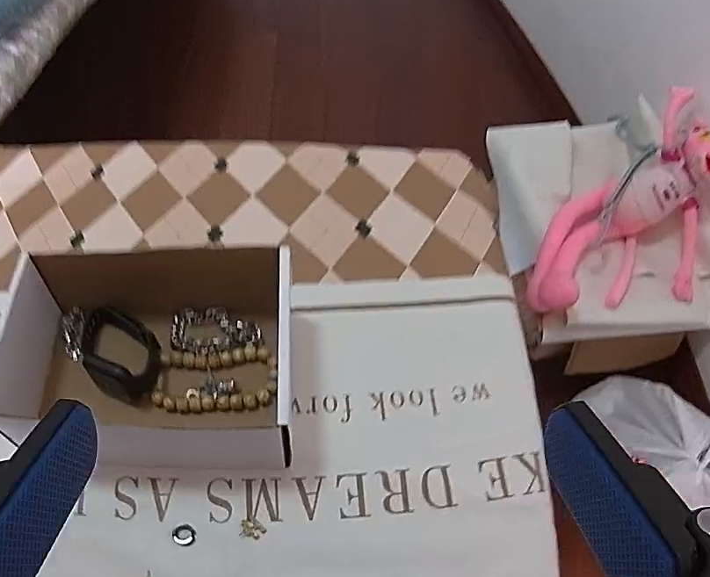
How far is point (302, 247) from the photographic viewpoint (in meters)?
0.425

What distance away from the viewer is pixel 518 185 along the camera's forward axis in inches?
33.45

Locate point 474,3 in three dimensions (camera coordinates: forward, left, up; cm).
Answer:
(174.0, -44.8, 102.2)

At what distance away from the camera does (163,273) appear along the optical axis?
34.2 cm

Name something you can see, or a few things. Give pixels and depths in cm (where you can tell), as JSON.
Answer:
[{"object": "pink plush toy", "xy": [649, 216], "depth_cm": 76.1}, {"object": "open white cardboard box", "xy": [17, 348], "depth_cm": 29.5}, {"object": "plastic bag", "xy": [667, 436], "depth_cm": 64.3}, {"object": "wooden bead bracelet", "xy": [219, 396]}, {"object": "white printed cloth", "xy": [412, 497], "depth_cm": 31.5}, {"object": "black watch", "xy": [122, 357]}]

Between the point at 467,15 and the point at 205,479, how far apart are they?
1.785m

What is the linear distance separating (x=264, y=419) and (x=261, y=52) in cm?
133.9

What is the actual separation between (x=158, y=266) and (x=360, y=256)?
158 mm

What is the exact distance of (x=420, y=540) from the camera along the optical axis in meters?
0.299

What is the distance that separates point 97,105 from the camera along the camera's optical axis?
1239 mm

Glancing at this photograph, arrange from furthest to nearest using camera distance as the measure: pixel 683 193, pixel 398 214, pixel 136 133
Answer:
pixel 136 133, pixel 683 193, pixel 398 214

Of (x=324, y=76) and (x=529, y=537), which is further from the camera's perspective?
(x=324, y=76)

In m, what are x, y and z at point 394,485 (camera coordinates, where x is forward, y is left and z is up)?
(0.319, -0.026, -0.121)

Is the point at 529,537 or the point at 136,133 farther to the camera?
the point at 136,133

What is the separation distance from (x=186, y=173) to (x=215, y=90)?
946 mm

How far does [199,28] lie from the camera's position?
149.6 centimetres

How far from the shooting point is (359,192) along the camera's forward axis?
18.35 inches

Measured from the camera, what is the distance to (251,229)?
0.433 m
